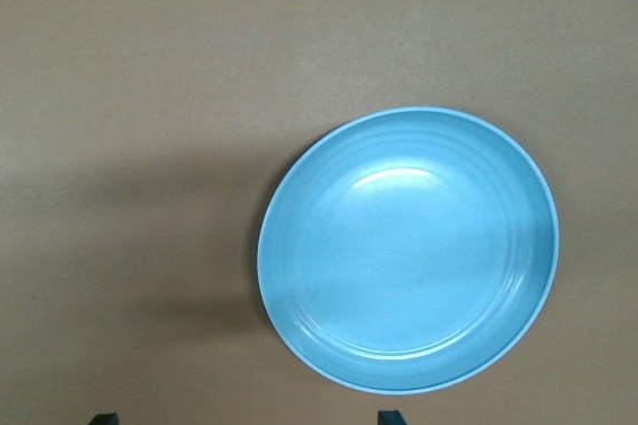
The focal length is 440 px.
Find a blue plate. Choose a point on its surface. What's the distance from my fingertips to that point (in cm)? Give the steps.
Where the fingertips would meet: pixel (249, 417), depth ≈ 16.4 cm
Blue plate: pixel (407, 242), depth ≈ 30.2 cm
Ahead = object depth - fingertip depth = 30.2 - 16.4 = 13.8 cm
Right of the fingertips ≈ 10.0 cm
Down from the fingertips ≈ -7.1 cm
Total distance = sqrt(ahead^2 + right^2 + down^2) = sqrt(13.8^2 + 10.0^2 + (-7.1)^2) = 18.5 cm
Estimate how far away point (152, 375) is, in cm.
33.9
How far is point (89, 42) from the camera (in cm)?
27.6
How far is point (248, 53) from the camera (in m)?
0.28
